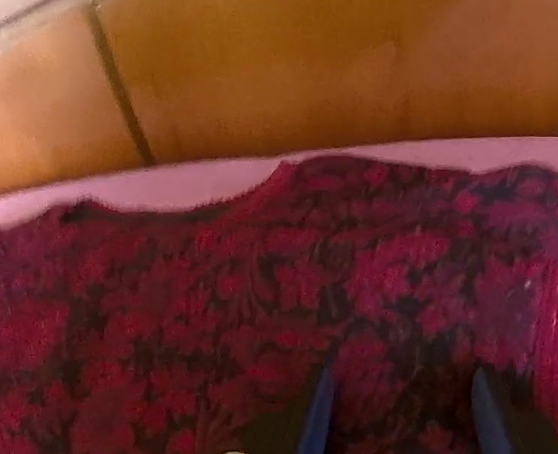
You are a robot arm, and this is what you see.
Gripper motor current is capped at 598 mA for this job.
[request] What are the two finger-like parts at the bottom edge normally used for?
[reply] Gripping and picking things up
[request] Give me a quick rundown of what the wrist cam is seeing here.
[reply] A dark red and black floral cloth fills most of the view, lying on a pink surface. Beyond the pink edge there's an orange-brown area with a dark line across it. Two blue-tipped gripper fingers show at the bottom.
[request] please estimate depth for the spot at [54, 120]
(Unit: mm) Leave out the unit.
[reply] 405
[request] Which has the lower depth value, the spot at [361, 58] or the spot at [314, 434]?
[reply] spot at [314, 434]
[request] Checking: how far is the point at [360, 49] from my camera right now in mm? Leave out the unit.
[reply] 314
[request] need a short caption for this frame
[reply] Gripper over floral fabric
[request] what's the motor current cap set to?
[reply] 598 mA
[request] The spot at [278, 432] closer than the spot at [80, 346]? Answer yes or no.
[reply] yes
